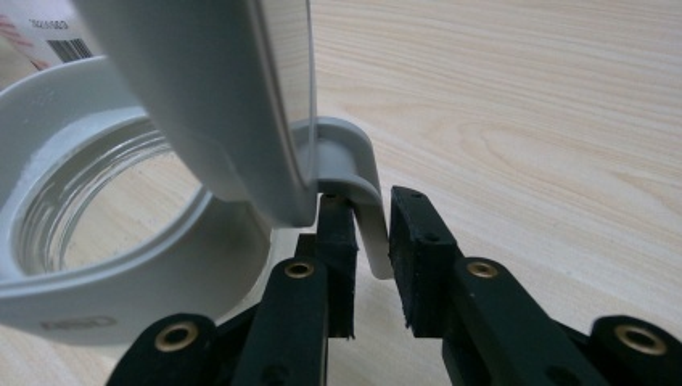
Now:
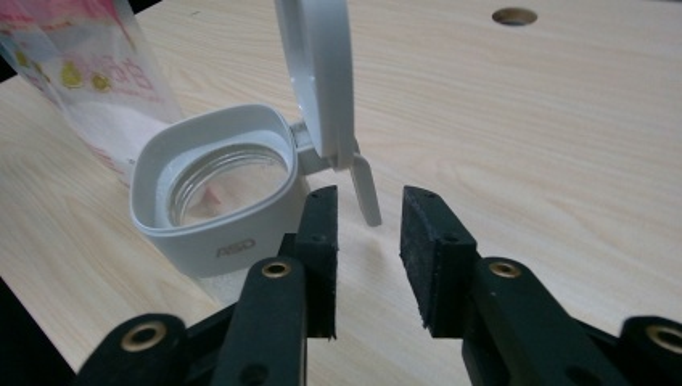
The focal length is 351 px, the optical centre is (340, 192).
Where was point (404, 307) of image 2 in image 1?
hidden
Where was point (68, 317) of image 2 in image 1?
out of view
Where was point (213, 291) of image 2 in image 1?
hidden
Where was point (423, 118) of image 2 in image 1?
[436, 73]
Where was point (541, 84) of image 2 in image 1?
[579, 28]
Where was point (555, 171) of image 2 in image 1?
[615, 134]
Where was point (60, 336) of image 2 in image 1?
out of view
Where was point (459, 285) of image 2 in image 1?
on the gripper
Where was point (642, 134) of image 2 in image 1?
out of view
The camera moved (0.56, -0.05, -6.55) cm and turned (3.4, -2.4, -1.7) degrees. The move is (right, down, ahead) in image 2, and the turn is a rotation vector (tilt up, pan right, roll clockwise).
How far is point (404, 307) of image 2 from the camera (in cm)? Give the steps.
In image 1: hidden, so can't triangulate
Depth by eye ≈ 20.7 cm
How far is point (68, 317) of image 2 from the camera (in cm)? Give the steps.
In image 1: out of view, so can't triangulate
Depth by eye ≈ 23.2 cm
